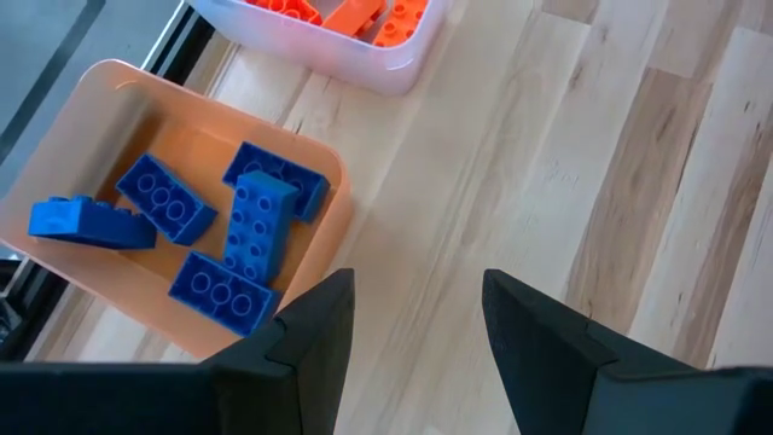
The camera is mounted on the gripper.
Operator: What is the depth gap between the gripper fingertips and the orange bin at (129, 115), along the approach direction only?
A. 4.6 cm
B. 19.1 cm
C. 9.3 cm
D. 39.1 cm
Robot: B
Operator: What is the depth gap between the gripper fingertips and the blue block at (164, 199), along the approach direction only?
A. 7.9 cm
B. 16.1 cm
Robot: B
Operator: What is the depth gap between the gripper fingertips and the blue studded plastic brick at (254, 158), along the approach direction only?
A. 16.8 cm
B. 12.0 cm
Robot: A
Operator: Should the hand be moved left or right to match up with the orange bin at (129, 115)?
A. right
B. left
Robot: B
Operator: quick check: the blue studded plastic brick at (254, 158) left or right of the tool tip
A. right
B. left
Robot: B
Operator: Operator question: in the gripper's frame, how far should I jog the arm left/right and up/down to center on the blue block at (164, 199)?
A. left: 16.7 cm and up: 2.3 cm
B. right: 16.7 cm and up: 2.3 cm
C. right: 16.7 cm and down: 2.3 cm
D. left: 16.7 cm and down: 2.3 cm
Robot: D
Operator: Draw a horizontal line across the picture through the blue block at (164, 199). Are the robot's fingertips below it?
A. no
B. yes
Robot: B
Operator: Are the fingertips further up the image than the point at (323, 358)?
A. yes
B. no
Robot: A
